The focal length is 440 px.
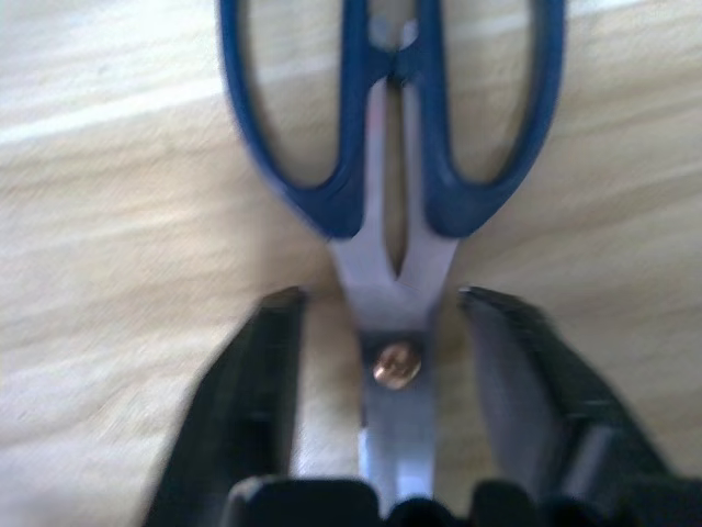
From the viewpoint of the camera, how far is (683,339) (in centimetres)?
11.3

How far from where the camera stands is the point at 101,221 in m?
0.11

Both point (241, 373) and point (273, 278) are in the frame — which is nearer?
point (241, 373)

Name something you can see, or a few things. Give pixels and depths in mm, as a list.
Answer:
- scissors [394,165]: 109 mm

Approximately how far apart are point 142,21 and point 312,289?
0.08 meters

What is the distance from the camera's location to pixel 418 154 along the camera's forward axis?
0.11 metres

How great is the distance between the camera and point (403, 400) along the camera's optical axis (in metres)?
0.11

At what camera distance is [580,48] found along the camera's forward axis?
113 millimetres

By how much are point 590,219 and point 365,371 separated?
7.1cm

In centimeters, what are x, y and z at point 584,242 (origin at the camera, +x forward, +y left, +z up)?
(11.3, -6.1, 0.6)

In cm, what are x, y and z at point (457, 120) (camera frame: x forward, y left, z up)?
(11.2, -2.8, 3.8)

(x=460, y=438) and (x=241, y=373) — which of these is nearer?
(x=241, y=373)

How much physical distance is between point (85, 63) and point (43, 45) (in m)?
0.01

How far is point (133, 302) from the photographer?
11.4 centimetres

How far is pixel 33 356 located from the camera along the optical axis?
0.12 m

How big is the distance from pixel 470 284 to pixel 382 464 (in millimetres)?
50

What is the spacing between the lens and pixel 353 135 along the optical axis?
0.11 metres
